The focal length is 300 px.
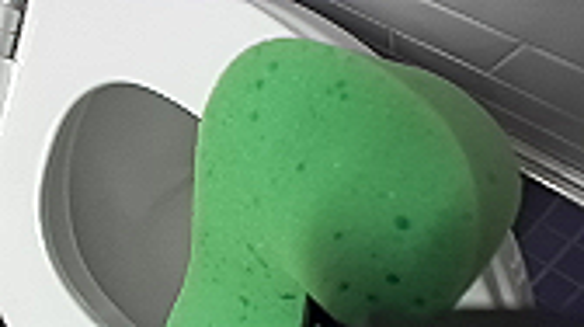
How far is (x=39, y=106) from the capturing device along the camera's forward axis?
0.251 meters

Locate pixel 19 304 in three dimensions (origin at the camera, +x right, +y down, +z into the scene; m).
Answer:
(-0.249, 0.130, 0.283)

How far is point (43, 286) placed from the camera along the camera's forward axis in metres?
0.276

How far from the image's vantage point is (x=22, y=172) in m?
0.274

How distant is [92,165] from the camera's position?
29.6 centimetres

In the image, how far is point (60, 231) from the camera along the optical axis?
290mm

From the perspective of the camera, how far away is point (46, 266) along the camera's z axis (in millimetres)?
276

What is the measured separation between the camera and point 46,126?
0.838 ft

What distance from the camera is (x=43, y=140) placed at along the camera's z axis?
0.857 ft

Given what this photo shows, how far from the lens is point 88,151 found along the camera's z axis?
28.6 centimetres
